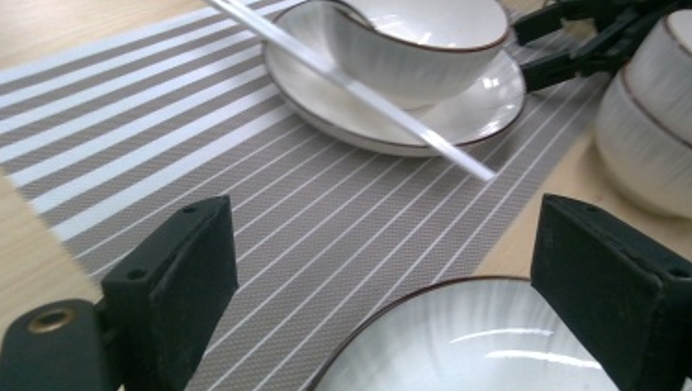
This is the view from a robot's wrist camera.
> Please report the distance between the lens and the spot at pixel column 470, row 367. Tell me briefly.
It's about 0.163 m away.
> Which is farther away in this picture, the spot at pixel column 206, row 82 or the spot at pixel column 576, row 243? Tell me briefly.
That would be the spot at pixel column 206, row 82.
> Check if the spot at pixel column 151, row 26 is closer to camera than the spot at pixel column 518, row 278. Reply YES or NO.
NO.
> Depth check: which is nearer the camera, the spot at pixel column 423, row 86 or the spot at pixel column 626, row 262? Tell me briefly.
The spot at pixel column 626, row 262.
